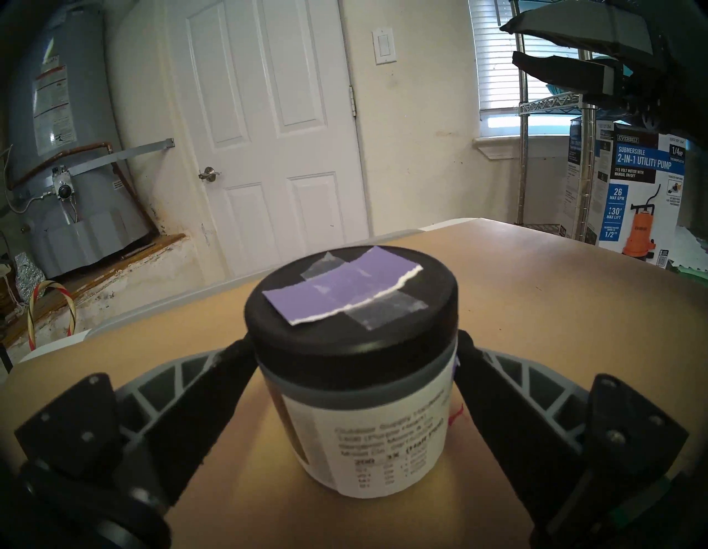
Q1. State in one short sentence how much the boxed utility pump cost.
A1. The photo doesn't show what the pump cost, so I can't tell.

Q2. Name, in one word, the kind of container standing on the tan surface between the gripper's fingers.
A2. Jar

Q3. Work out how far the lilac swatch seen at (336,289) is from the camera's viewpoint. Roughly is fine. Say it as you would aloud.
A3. three inches

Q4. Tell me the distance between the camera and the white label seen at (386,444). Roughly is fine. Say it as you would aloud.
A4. three inches

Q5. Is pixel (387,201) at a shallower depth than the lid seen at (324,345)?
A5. no

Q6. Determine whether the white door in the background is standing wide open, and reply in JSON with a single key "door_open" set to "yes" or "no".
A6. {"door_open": "no"}

